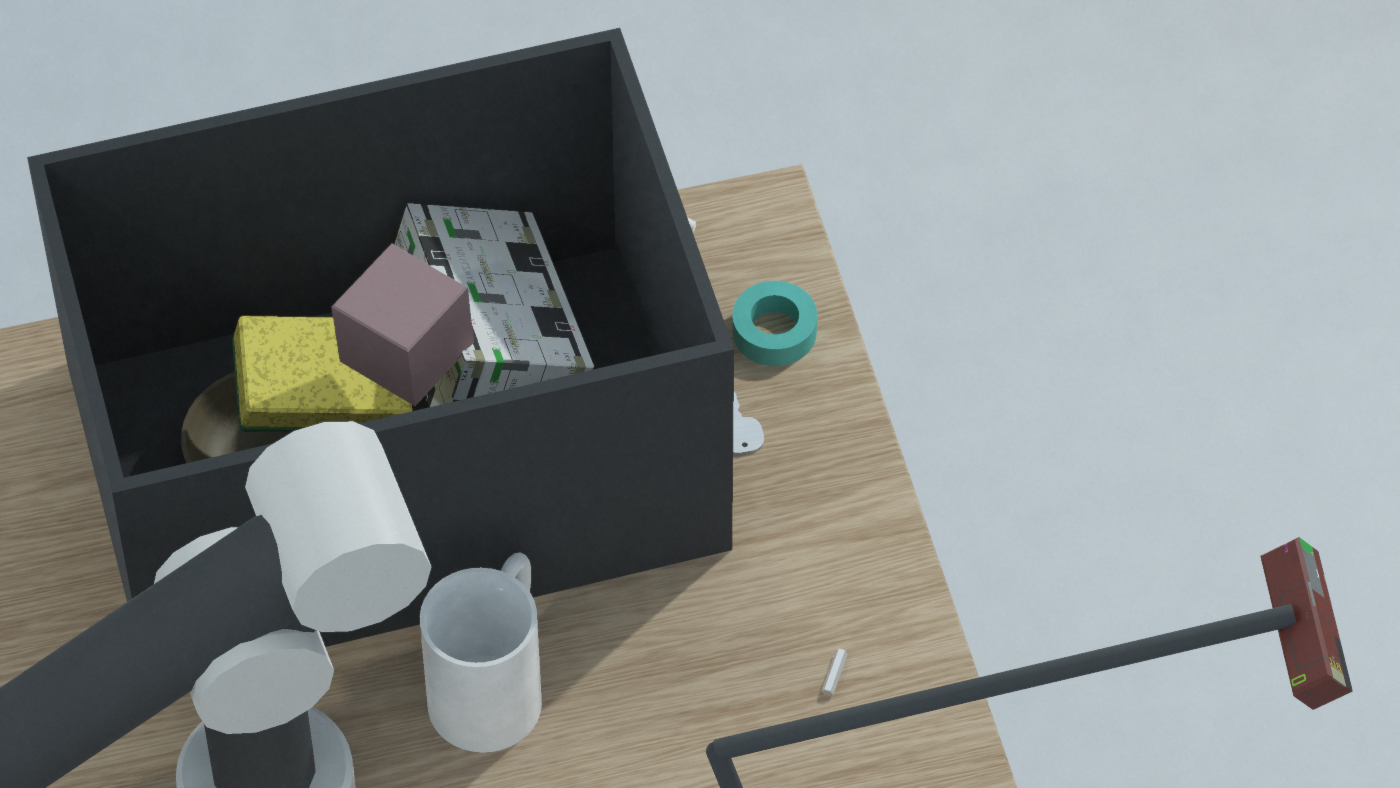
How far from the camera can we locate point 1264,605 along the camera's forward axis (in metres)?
3.82

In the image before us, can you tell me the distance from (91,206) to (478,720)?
40.7 centimetres

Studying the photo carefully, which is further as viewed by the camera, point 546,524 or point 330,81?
point 330,81

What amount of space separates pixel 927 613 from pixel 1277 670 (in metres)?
0.94

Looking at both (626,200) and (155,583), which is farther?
(626,200)

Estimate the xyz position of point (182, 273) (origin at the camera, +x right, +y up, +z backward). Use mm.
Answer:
(-334, 78, -2969)

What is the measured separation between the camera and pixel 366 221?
2.98 meters

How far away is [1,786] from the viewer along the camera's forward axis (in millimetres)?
2649

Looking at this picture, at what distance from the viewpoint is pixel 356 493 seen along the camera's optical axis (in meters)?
2.60

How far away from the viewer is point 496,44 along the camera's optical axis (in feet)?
13.68

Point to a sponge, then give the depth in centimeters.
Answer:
(300, 377), 289.1 centimeters

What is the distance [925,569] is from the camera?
2933 millimetres

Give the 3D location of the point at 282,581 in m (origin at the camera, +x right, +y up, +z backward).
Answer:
(-0.236, -0.106, -2.607)

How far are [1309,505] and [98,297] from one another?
1295mm

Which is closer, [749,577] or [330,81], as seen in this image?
[749,577]

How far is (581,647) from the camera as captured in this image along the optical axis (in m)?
2.90

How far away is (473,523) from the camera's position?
2.83m

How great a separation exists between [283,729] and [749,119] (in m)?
1.49
